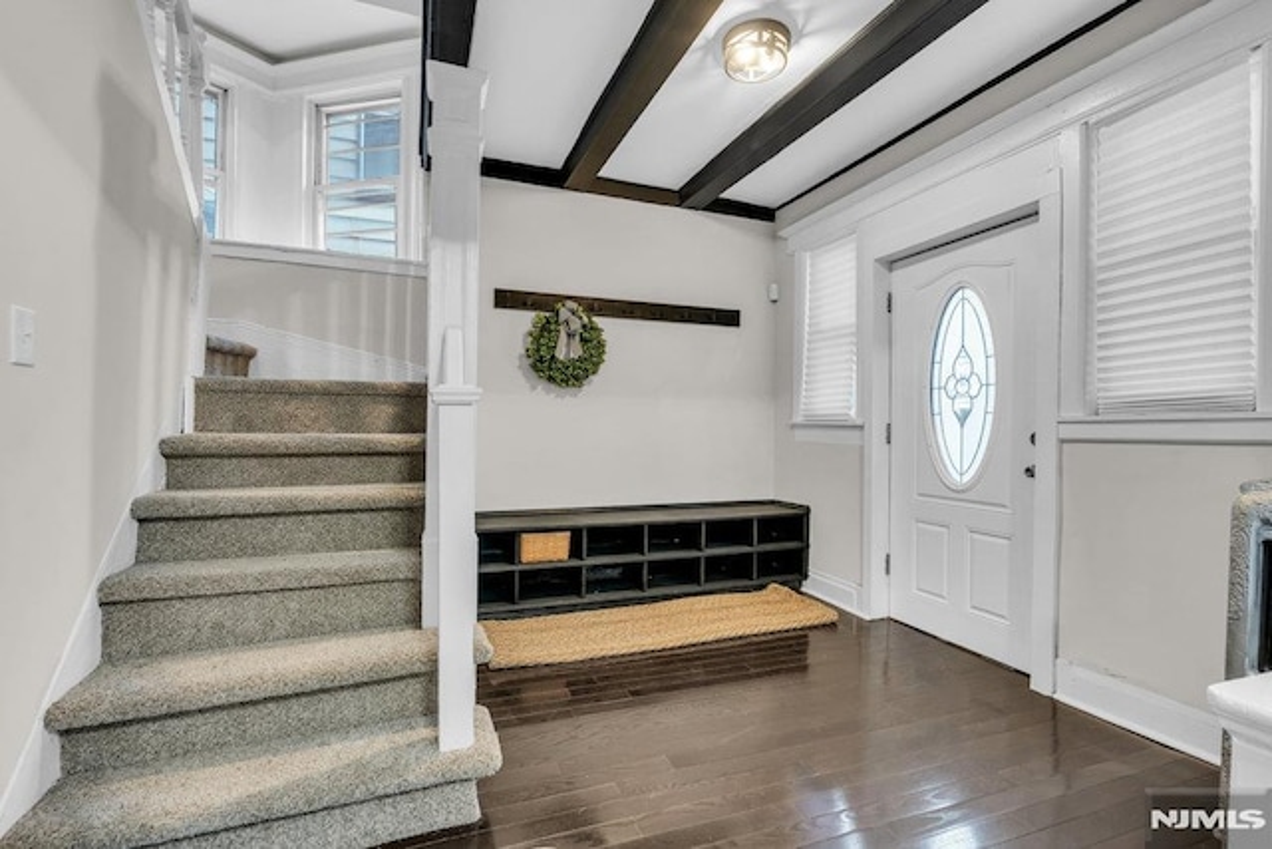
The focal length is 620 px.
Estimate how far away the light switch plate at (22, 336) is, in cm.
121.2
